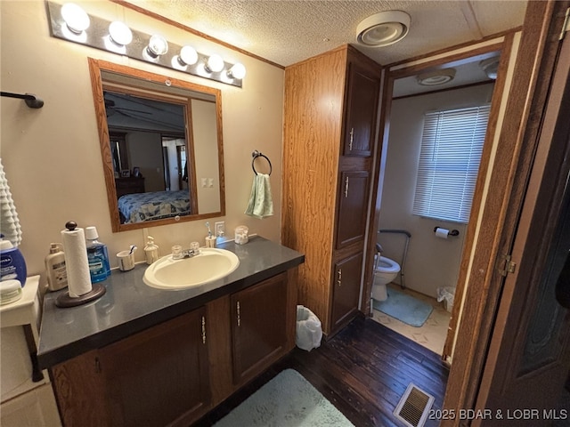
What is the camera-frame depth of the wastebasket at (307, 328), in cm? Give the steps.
Edge pixels: (309, 309), (308, 351)
Physical size parallel to the image plane ≈ 33.4 cm
Size in the image = sqrt((309 - 308)^2 + (351 - 309)^2) = 42 px
Focal length ≈ 230 px
Distance = focal length * physical size / size in the image = 230 * 33.4 / 42 = 182.9 cm
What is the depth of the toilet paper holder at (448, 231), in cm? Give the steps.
Edge pixels: (433, 230), (459, 234)
Physical size parallel to the image plane ≈ 26.8 cm
Size in the image = sqrt((459 - 433)^2 + (234 - 230)^2) = 26 px
Distance = focal length * physical size / size in the image = 230 * 26.8 / 26 = 237.1 cm
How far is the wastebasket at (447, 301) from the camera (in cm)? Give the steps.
Edge pixels: (448, 286), (448, 312)
Physical size parallel to the image plane ≈ 27.0 cm
Size in the image = 312 - 286 = 26 px
Distance = focal length * physical size / size in the image = 230 * 27.0 / 26 = 238.8 cm
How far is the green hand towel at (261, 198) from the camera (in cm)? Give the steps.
Edge pixels: (268, 174), (258, 218)
Physical size parallel to the image plane ≈ 35.1 cm
Size in the image = sqrt((268 - 258)^2 + (218 - 174)^2) = 45 px
Distance = focal length * physical size / size in the image = 230 * 35.1 / 45 = 179.4 cm
